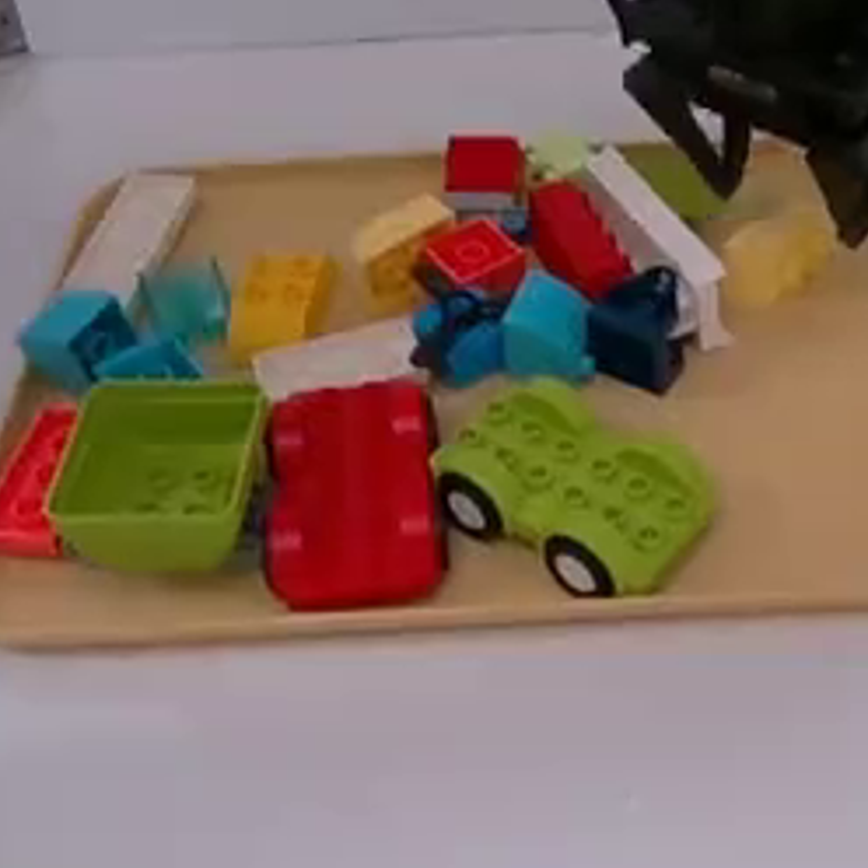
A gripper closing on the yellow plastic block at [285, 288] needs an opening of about 37 millimeters.
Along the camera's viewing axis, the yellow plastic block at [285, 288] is 567 millimeters out.
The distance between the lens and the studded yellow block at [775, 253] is 574 millimeters.
